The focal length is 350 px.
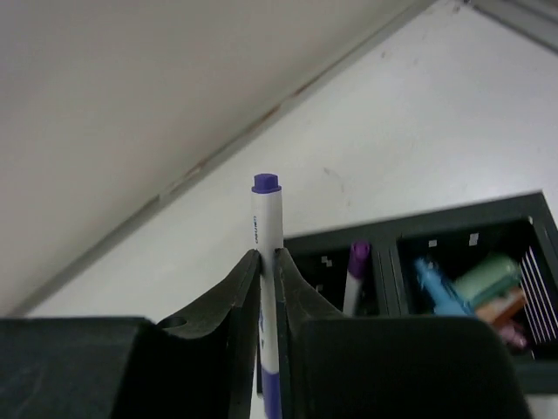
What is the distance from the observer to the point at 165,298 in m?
0.45

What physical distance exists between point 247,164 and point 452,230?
1.033 feet

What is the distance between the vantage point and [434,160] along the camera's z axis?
368mm

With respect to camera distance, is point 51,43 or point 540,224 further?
point 51,43

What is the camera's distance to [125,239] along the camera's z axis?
525 mm

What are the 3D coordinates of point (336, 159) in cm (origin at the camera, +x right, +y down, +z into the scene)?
(6.7, -6.4, 41.9)

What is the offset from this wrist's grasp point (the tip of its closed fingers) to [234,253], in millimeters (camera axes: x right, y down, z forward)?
(-53, 32, 280)

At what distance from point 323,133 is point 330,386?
431 mm

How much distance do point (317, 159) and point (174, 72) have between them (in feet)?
0.66

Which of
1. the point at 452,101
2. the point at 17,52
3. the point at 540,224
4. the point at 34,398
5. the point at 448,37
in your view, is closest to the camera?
the point at 34,398

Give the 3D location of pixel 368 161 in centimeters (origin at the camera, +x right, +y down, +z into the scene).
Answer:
(10.2, -5.9, 40.0)

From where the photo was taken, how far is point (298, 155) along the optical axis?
44.5cm

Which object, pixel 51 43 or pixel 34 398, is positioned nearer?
pixel 34 398

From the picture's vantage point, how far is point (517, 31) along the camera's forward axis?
0.39 m

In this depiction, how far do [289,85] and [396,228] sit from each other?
34.0cm

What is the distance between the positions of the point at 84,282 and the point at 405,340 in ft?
1.95

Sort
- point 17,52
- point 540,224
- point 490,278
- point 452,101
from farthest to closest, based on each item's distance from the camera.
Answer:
point 452,101 > point 17,52 > point 490,278 > point 540,224

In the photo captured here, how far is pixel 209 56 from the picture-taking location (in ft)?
1.35

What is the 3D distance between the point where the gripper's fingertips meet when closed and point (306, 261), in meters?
0.11

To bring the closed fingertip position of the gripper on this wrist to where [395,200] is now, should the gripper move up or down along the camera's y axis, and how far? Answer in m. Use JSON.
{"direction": "up", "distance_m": 0.032}

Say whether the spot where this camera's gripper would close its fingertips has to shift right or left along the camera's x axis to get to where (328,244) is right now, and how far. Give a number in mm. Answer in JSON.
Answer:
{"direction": "right", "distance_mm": 39}

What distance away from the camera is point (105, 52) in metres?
0.36

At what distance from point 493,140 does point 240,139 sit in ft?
1.06

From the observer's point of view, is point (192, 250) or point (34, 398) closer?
point (34, 398)

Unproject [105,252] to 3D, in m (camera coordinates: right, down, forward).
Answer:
(-0.271, 0.063, 0.531)

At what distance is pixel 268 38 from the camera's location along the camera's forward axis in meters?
0.43

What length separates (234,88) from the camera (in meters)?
0.46
